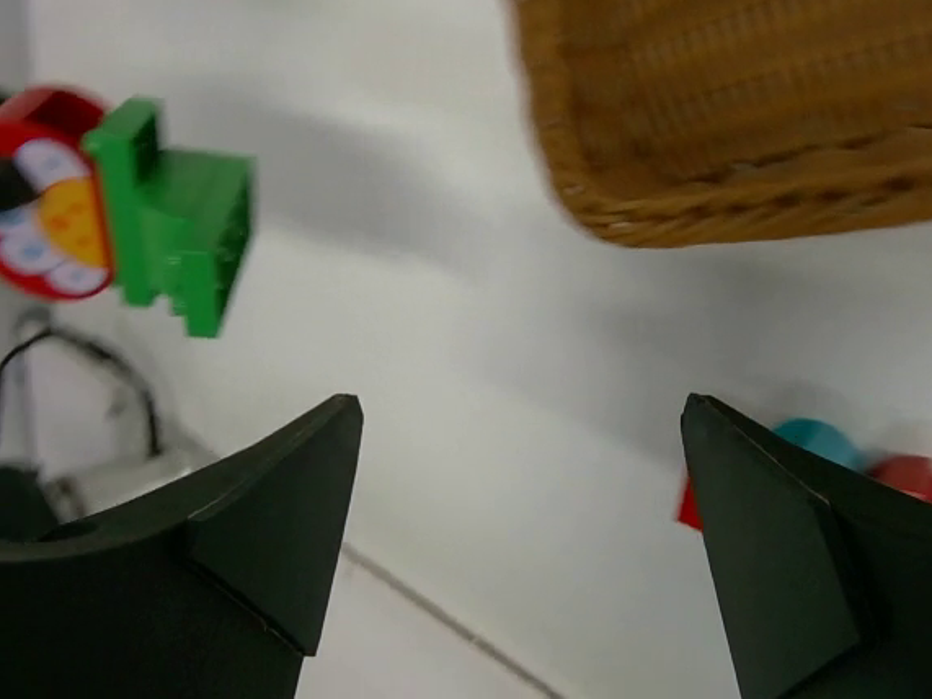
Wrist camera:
**To grab the yellow-green lego at (178, 204), should the gripper head right or left in the camera's view?**
Left

**If the image were rotated a full 360 degrees, which side would the yellow-green lego at (178, 204) be on, left or right?**
Left

